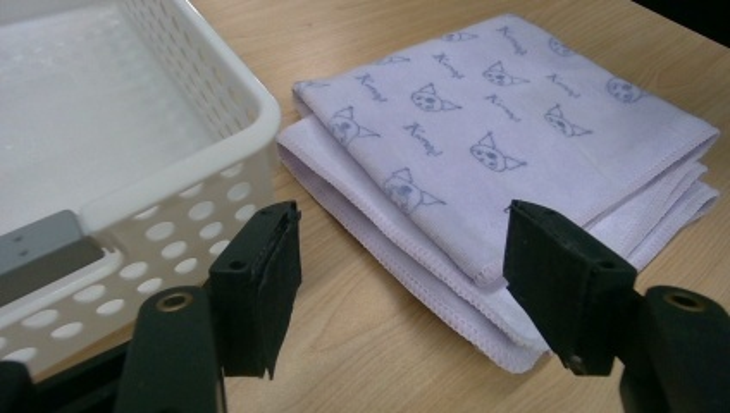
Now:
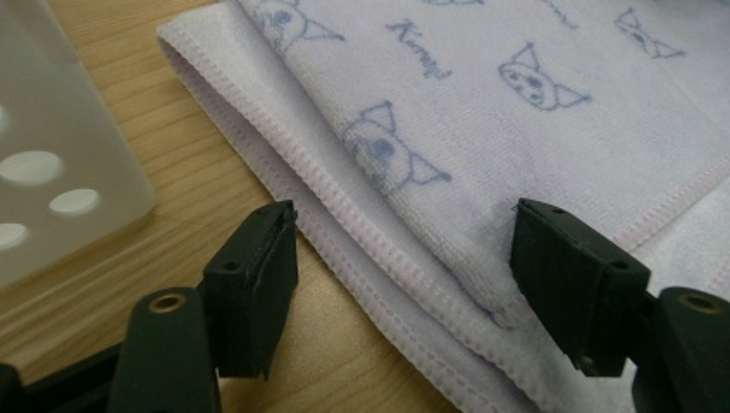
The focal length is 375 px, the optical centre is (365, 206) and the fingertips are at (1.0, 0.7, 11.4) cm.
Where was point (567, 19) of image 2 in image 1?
[513, 115]
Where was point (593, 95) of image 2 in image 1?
[527, 161]
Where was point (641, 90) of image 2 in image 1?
[559, 154]
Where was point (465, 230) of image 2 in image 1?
[455, 229]
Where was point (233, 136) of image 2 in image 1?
[316, 194]
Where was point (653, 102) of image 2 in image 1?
[566, 164]
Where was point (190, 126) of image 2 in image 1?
[288, 190]
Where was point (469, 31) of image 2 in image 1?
[450, 126]
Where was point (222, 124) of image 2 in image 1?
[309, 187]
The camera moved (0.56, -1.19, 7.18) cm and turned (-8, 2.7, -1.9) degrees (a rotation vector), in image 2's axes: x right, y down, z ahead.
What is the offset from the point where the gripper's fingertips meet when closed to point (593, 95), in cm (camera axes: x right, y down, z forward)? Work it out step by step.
In image 1: (527, 161)
Lens distortion: small
Without the rotation = (527, 161) rotated by (8, -2.7, 1.9) degrees = (513, 113)
Disparity in x = 513 - 593 = -80 px
Pixels from centre = 513 - 365 = 148 px
Depth = (focal length * move right - pixels from centre * move ahead) / disparity = (375 * 0.56 - 148 * 7.18) / (-80) = (210 - 1062.64) / (-80) = -852.64 / (-80) = 10.7 cm
Right of the camera = (x - centre x) * depth / focal length = (593 - 365) * 10.7 / 375 = 6.5 cm
Down from the camera = (y - centre y) * depth / focal length = (95 - 206) * 10.7 / 375 = -3.2 cm
Offset = (right, down, depth) - fingertips = (6.5, -3.2, 10.7) - (1.0, 0.7, 11.4) = (5.5, -3.9, -0.7) cm
If I closed now, would that point be between the fingertips? no
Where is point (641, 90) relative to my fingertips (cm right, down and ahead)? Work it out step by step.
In image 1: (559, 154)
Lens distortion: small
Without the rotation = (559, 154) rotated by (8, -2.7, 1.9) degrees = (545, 107)
Disparity in x = 545 - 641 = -96 px
Pixels from centre = 545 - 365 = 180 px
Depth = (focal length * move right - pixels from centre * move ahead) / disparity = (375 * 0.56 - 180 * 7.18) / (-96) = (210 - 1292.4) / (-96) = -1082.4 / (-96) = 11.3 cm
Right of the camera = (x - centre x) * depth / focal length = (641 - 365) * 11.3 / 375 = 8.3 cm
Down from the camera = (y - centre y) * depth / focal length = (90 - 206) * 11.3 / 375 = -3.5 cm
Offset = (right, down, depth) - fingertips = (8.3, -3.5, 11.3) - (1.0, 0.7, 11.4) = (7.3, -4.2, -0.1) cm
If I closed now, would that point be between the fingertips? no
